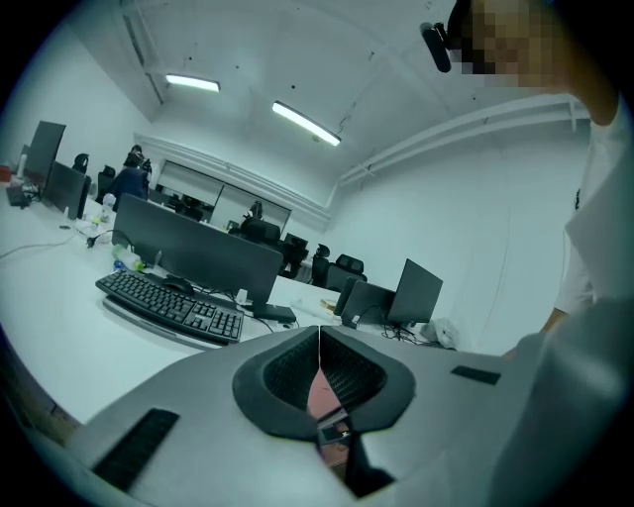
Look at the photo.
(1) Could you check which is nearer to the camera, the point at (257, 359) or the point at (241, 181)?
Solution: point at (257, 359)
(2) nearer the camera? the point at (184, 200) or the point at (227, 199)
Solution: point at (184, 200)
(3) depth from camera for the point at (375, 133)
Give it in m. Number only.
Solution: 2.1
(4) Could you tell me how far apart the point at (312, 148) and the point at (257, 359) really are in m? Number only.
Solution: 3.8
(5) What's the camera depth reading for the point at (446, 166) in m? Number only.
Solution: 1.4
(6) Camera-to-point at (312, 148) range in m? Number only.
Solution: 3.0
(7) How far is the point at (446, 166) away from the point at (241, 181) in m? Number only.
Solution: 3.7
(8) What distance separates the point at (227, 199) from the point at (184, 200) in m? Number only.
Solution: 1.3
